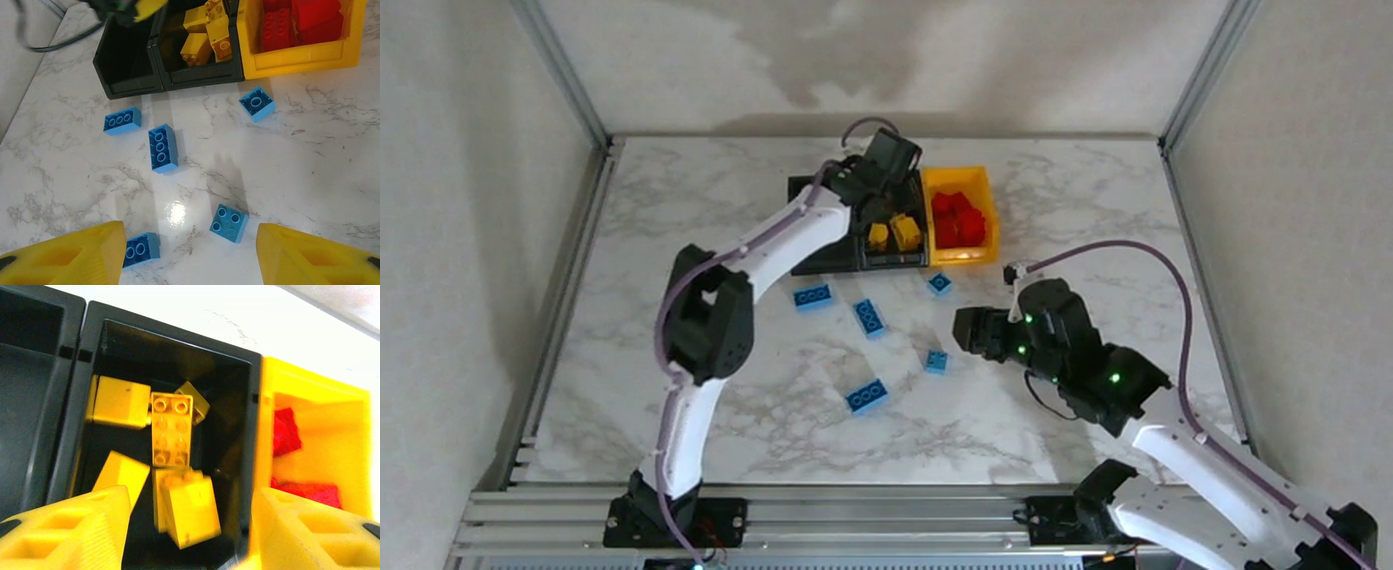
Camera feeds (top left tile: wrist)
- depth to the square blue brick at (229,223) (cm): 25.0
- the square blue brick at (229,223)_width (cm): 3.4
